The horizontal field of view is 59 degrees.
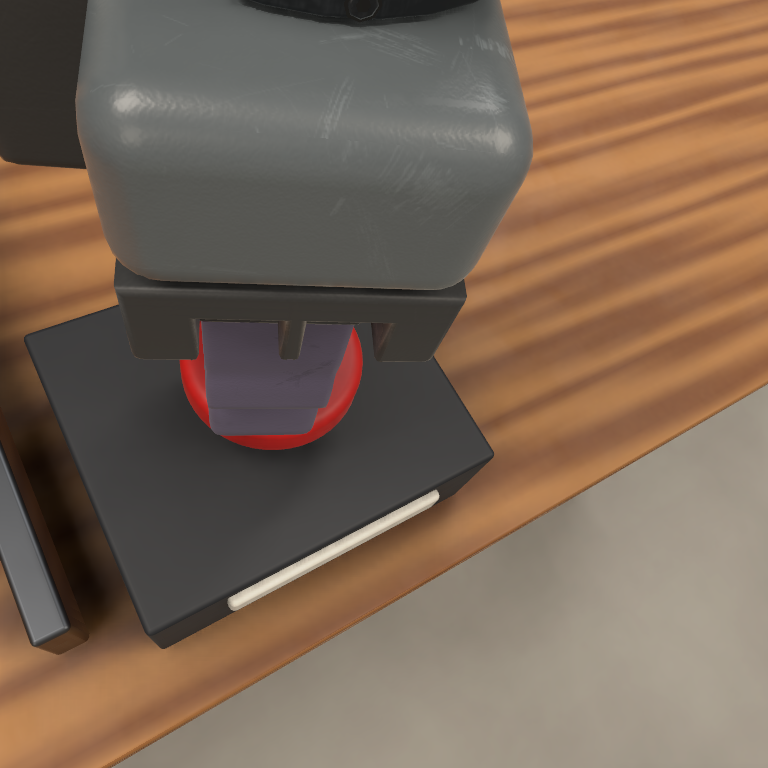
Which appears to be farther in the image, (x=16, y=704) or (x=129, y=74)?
(x=16, y=704)

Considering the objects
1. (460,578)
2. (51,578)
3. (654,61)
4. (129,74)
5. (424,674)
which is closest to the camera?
(129,74)

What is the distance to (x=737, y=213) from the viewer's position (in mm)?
404

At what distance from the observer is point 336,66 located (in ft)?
0.230

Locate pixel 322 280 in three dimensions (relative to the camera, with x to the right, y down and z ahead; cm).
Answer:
(-0.8, -1.4, 8.8)

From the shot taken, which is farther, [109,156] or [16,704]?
[16,704]

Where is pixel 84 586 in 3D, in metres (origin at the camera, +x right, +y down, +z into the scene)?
(-0.108, 0.073, 0.244)

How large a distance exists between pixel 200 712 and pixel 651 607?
1070mm

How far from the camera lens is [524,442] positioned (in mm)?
307

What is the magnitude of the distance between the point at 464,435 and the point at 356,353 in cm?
5.8

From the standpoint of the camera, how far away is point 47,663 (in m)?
0.231

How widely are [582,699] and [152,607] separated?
1.020m

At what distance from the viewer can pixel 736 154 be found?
1.403 ft

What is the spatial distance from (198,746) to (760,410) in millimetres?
1192

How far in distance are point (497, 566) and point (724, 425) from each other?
575mm

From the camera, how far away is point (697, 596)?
1162 mm

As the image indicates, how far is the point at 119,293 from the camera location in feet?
0.288

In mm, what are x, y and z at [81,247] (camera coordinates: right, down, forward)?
(-136, -61, 303)

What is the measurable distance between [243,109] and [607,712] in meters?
1.175

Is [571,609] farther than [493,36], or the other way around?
[571,609]

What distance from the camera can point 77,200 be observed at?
1.027 ft

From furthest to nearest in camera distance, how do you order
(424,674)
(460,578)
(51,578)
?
(460,578), (424,674), (51,578)

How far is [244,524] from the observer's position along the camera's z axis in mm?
216
